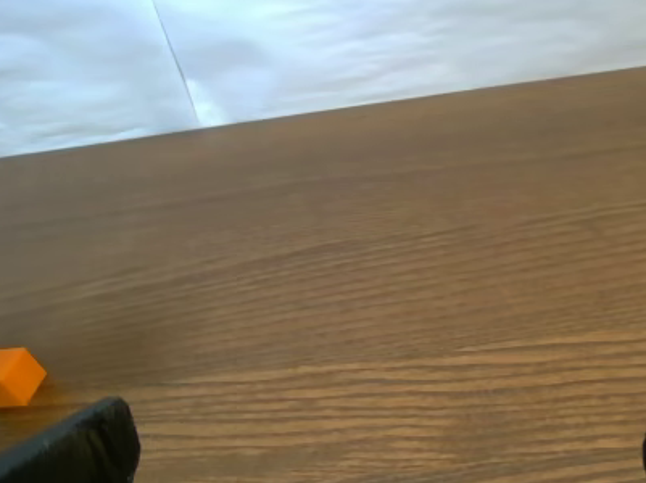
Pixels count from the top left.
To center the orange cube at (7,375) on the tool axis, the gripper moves 9 inches left and 5 inches down.
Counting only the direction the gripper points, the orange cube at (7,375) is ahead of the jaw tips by 7 inches.
